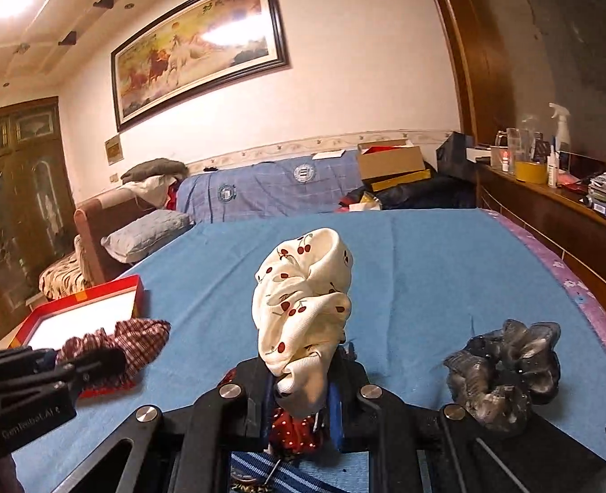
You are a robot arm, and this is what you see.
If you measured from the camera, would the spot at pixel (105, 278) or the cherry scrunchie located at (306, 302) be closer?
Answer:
cherry scrunchie located at (306, 302)
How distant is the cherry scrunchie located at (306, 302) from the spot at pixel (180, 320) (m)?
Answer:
0.313
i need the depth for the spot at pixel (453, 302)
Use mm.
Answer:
302
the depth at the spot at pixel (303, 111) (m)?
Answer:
1.817
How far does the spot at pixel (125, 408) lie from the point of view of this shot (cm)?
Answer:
20.1
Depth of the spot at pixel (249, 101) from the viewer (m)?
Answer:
1.883
